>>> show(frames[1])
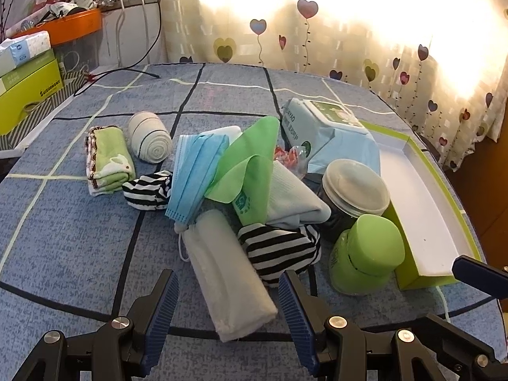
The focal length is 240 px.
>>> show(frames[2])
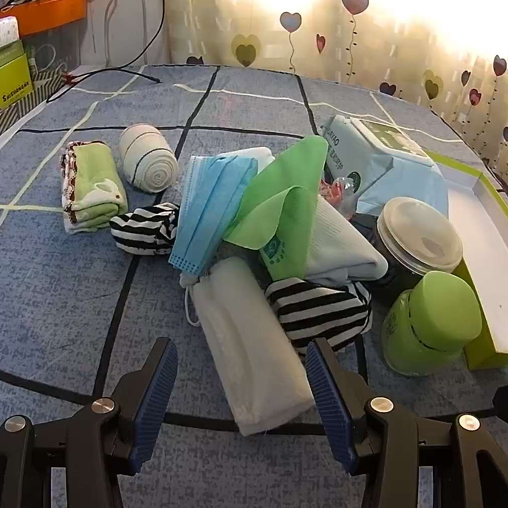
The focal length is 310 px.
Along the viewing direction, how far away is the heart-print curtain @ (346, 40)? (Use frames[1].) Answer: approx. 20.3 in
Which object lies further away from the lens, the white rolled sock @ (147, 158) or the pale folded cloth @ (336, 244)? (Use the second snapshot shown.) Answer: the white rolled sock
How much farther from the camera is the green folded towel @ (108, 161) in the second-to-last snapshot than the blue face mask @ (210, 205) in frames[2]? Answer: 2.0 in
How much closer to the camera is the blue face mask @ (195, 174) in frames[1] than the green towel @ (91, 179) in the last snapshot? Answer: 1.5 in
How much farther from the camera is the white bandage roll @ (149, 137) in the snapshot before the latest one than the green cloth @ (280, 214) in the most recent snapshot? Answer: 3.2 in
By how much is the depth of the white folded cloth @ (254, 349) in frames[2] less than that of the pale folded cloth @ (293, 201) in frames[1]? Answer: 1.1 in
